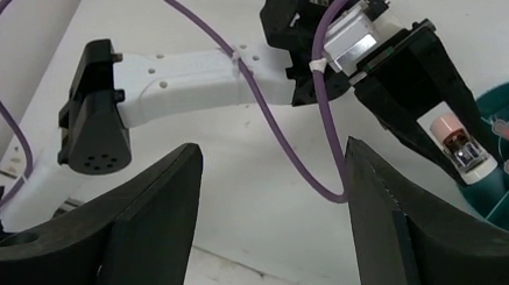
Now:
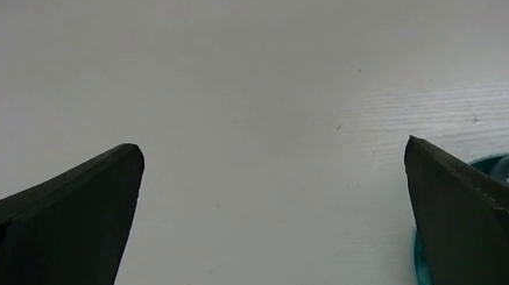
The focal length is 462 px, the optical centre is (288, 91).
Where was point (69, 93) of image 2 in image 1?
[242, 3]
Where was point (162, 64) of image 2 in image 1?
out of view
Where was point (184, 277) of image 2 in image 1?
[294, 143]
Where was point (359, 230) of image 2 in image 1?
hidden
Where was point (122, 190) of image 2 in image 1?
on the gripper
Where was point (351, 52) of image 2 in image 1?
[465, 2]
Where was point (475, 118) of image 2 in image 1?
out of view
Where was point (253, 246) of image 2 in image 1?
[349, 131]
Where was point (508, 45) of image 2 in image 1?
out of view
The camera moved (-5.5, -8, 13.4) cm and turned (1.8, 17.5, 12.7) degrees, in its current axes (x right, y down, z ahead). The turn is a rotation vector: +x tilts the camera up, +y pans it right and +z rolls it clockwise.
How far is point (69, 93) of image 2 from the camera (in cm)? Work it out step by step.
In image 1: (242, 3)
Lens distortion: small
Without the rotation = (242, 3) rotated by (-1.8, -17.5, -12.7) degrees = (73, 41)
Disparity in y = 41 - 93 = -52 px
Pixels from centre = 41 - 91 = -50 px
Depth = (focal length × move down - pixels from centre × move ahead) / disparity = (462 × (-8) - (-50) × 13.4) / (-52) = (-3696 - (-670)) / (-52) = -3026 / (-52) = 58.2 cm
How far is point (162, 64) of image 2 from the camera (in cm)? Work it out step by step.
In image 1: out of view, so can't triangulate
Depth by eye ≈ 55.2 cm
